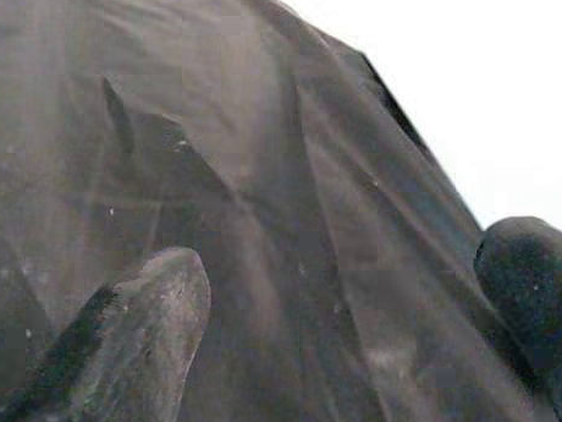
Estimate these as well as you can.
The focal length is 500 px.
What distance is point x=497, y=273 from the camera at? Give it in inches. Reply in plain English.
3 in.
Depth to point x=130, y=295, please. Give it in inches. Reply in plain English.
It's roughly 3 in from the lens.
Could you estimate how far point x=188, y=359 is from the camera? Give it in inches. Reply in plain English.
It's about 4 in away.
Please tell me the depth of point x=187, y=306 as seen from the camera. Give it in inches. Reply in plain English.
4 in or so.
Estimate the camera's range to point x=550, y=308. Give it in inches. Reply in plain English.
It's about 3 in away.
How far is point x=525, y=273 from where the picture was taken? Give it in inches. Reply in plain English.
About 3 in from the camera.
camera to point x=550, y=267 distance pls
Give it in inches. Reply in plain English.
Approximately 3 in.
